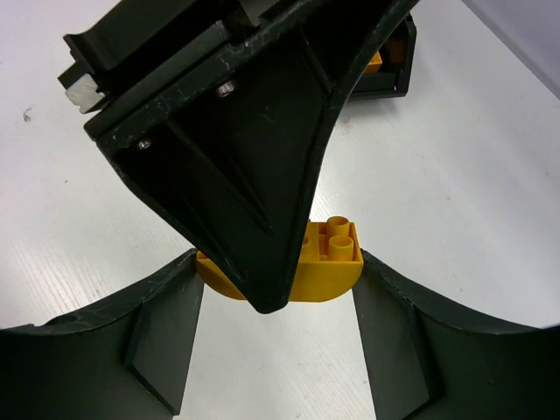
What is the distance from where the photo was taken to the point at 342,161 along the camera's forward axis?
1.256ft

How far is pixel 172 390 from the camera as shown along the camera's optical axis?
0.344ft

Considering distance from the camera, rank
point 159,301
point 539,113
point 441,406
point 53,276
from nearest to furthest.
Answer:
point 441,406 → point 159,301 → point 53,276 → point 539,113

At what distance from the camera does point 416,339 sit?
0.250 ft

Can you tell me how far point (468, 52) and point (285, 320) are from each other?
1.334 feet

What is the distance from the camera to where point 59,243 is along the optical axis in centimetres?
33.6

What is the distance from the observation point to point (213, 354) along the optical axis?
314mm

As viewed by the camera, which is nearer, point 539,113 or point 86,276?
point 86,276

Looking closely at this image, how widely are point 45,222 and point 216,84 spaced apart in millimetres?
344

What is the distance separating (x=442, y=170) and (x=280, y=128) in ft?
1.143

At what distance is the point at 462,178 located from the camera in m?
0.385

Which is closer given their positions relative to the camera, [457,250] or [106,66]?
[106,66]

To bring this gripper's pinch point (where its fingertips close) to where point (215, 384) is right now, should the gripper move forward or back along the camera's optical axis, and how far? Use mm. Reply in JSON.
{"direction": "forward", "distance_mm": 158}

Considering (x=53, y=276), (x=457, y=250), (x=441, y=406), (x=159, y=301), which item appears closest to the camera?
(x=441, y=406)

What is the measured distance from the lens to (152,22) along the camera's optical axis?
0.079 m

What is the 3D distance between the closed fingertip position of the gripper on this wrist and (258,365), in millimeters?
206

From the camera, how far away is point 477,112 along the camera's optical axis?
1.359 feet

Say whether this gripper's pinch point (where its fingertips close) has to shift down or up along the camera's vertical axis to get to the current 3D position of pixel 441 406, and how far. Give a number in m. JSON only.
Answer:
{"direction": "down", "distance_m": 0.019}

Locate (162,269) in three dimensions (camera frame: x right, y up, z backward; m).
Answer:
(-0.039, -0.021, -0.117)

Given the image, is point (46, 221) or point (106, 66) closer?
point (106, 66)

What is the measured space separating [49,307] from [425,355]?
35.2cm

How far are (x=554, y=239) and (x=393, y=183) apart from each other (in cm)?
18.4

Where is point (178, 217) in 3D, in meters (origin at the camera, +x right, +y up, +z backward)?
(-0.030, -0.003, -0.106)

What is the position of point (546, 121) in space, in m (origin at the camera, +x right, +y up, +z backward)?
(0.329, 0.107, -0.416)

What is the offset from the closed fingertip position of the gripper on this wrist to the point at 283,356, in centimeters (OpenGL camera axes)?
(0.6, -11.6, -16.9)

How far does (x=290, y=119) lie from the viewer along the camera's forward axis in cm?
9.1
